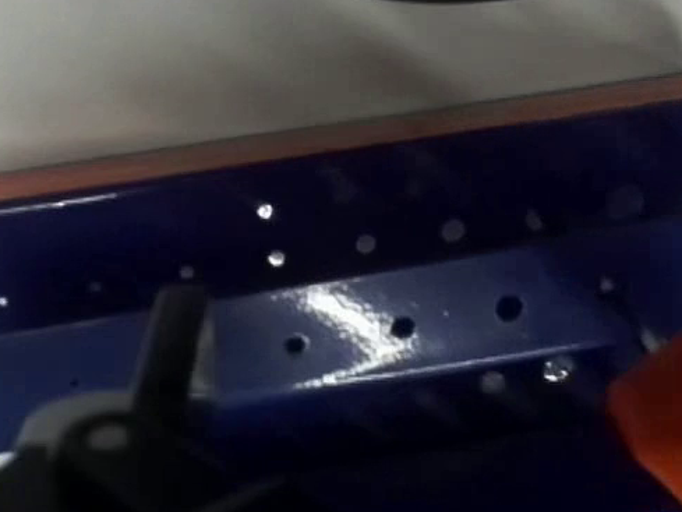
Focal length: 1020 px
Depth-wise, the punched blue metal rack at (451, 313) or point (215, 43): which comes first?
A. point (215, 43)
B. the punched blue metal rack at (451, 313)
B.

